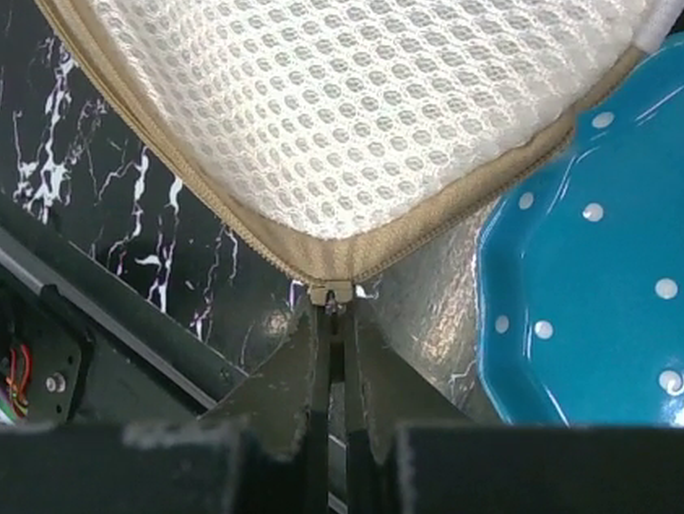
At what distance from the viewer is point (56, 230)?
458 mm

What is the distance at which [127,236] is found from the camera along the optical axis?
16.25 inches

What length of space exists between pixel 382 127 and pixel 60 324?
1.264 feet

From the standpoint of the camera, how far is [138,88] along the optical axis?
140 millimetres

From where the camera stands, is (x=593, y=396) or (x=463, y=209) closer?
(x=463, y=209)

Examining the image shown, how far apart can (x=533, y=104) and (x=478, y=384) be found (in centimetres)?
18.5

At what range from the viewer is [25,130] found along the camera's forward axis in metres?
0.473

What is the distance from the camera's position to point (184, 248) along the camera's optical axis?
0.384m

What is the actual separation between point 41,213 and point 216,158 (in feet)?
1.255

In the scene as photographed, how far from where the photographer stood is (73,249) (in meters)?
0.446

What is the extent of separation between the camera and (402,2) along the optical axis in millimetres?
121

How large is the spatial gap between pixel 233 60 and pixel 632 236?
169mm

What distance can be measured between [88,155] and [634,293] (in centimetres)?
35.2

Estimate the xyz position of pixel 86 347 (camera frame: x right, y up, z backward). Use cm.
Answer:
(-17.4, -6.1, -43.5)

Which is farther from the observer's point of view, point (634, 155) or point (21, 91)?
point (21, 91)

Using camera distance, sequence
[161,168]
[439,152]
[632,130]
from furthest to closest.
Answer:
[161,168], [632,130], [439,152]

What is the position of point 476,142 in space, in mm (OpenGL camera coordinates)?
(27, 23, -125)

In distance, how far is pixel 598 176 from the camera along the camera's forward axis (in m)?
0.239

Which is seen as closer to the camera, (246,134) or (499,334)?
(246,134)

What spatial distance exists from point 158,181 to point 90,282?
0.328 ft

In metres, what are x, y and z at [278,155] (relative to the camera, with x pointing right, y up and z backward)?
(-0.013, 0.021, -0.133)

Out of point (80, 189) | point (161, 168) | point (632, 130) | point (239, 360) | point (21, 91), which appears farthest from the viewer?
point (21, 91)

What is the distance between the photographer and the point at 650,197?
0.756ft
